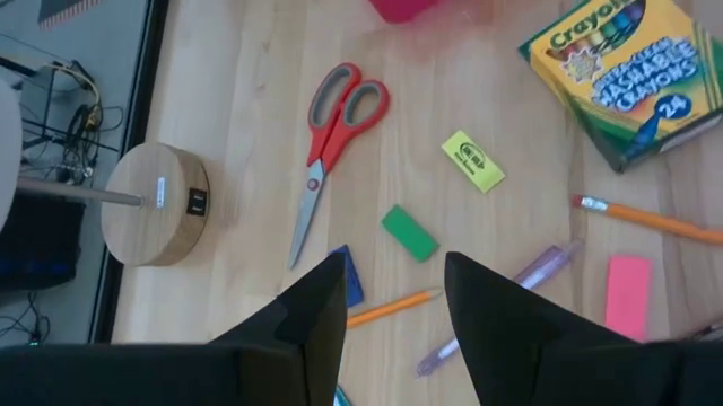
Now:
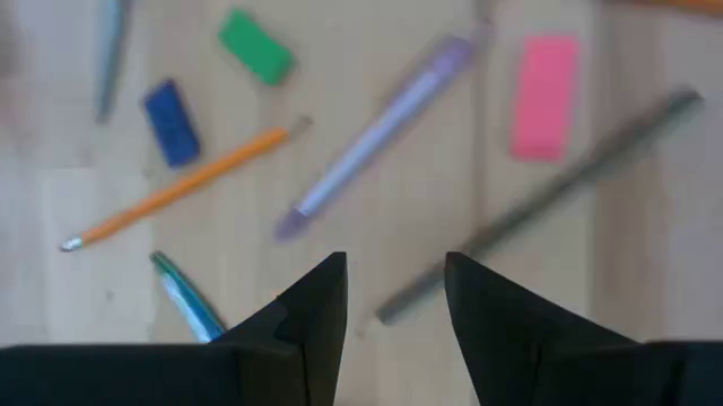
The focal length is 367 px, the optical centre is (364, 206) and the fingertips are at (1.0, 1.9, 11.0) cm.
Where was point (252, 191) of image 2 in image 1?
[402, 333]
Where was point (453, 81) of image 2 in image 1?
[555, 278]
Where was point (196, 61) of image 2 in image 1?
[365, 235]
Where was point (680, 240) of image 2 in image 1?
out of view
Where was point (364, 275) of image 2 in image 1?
out of view
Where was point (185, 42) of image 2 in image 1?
[358, 221]
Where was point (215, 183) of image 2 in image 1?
[375, 324]
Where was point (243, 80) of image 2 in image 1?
[398, 255]
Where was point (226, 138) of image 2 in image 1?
[384, 292]
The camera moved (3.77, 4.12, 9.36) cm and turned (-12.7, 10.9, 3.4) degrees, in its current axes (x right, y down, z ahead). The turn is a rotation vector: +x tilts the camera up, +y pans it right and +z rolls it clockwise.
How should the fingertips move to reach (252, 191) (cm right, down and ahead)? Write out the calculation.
Match in image 1: (402, 333)
Lens distortion: small
With the camera's turn undone = (402, 333) rotated by (12.7, -10.9, -3.4) degrees = (336, 246)
Disparity in x = 336 − 252 = 84 px
Pixels from centre = 336 − 364 = -28 px
Depth = (focal length × move right − pixels from centre × move ahead) ÷ disparity = (367 × 3.77 − (-28) × 9.36) ÷ 84 = (1383.59 − (-262.08)) ÷ 84 = 1645.67 ÷ 84 = 19.6 cm
Right of the camera = (x − centre x) × depth ÷ focal length = (252 − 364) × 19.6 ÷ 367 = -6.0 cm
Down from the camera = (y − centre y) × depth ÷ focal length = (191 − 206) × 19.6 ÷ 367 = -0.8 cm
Offset = (right, down, depth) − fingertips = (-6.0, -0.8, 19.6) − (1.0, 1.9, 11.0) = (-7.0, -2.7, 8.6) cm
Between the fingers? no
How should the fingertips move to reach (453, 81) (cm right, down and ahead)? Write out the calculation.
Match in image 1: (555, 278)
Lens distortion: small
With the camera's turn undone = (555, 278) rotated by (12.7, -10.9, -3.4) degrees = (472, 185)
Disparity in y = 185 − 81 = 104 px
Pixels from centre = 185 − 206 = -21 px
Depth = (focal length × move down − pixels from centre × move ahead) ÷ disparity = (367 × 4.12 − (-21) × 9.36) ÷ 104 = (1512.04 − (-196.56)) ÷ 104 = 1708.6 ÷ 104 = 16.4 cm
Right of the camera = (x − centre x) × depth ÷ focal length = (453 − 364) × 16.4 ÷ 367 = 4.0 cm
Down from the camera = (y − centre y) × depth ÷ focal length = (81 − 206) × 16.4 ÷ 367 = -5.6 cm
Offset = (right, down, depth) − fingertips = (4.0, -5.6, 16.4) − (1.0, 1.9, 11.0) = (3.0, -7.5, 5.4) cm
Between the fingers? no
